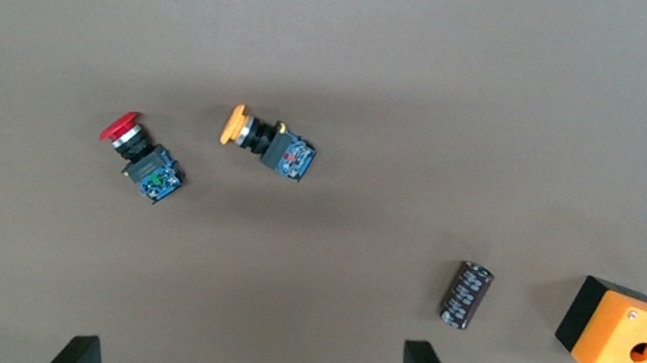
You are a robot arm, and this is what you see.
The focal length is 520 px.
A mislabeled point sits on the orange-capped button at 269,144 although it was supposed to mark the dark capacitor. Is the mistake an offset to the right or left?
=> left
Reading the picture upward from its lower edge, which comes last, the orange-capped button at 269,144 or the dark capacitor?
=> the orange-capped button
The dark capacitor sits toward which compass direction, east or west, if this photo was taken with the camera level and looking north?
=> east
